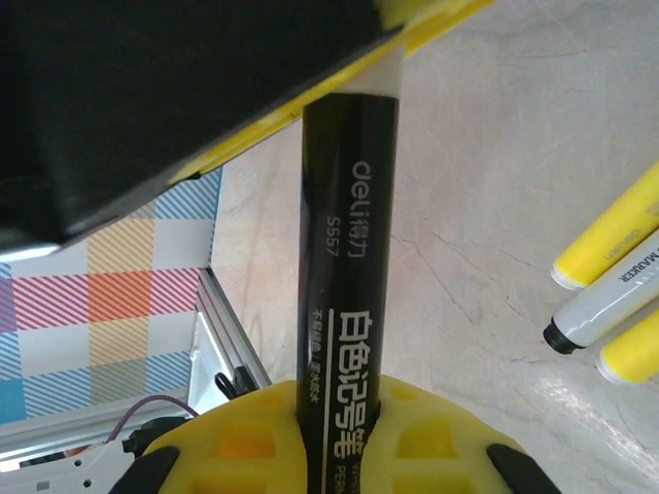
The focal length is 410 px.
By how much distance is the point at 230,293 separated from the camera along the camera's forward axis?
0.55m

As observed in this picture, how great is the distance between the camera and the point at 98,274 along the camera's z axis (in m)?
0.58

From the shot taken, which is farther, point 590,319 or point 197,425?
point 590,319

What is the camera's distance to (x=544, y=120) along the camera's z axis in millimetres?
178

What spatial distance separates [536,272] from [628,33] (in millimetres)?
98

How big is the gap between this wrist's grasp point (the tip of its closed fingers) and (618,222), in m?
0.12

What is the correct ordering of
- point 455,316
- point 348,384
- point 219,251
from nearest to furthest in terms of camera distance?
point 348,384 → point 455,316 → point 219,251

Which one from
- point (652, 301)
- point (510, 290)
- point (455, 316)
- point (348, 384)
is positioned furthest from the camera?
point (455, 316)

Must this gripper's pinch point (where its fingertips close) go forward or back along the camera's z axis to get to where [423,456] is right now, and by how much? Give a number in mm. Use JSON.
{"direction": "back", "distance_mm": 24}

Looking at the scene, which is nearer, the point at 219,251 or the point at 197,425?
the point at 197,425

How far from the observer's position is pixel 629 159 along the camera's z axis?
0.15m

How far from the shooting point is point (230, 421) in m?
0.07

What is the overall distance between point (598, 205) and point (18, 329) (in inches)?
26.93

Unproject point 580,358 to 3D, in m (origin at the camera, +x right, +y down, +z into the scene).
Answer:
(0.107, 0.046, 0.168)

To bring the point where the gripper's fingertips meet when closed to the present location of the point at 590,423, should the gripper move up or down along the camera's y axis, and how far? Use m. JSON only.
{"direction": "down", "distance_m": 0.037}

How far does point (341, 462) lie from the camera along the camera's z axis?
0.07 m

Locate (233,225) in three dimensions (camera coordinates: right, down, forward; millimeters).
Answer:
(-119, -29, 525)

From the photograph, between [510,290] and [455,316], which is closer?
[510,290]

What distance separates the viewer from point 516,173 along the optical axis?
19.0cm

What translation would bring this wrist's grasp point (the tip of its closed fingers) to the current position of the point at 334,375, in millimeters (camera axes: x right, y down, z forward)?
(0, -14, -26)

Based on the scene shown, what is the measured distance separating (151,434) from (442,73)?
0.39 meters

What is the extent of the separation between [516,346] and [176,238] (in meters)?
0.54

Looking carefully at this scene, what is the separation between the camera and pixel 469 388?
0.22m

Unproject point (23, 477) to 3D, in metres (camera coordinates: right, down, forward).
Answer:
(-0.222, 0.168, 0.296)

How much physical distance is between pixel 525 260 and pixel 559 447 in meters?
0.08

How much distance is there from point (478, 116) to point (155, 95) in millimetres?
204

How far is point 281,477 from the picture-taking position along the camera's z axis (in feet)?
0.18
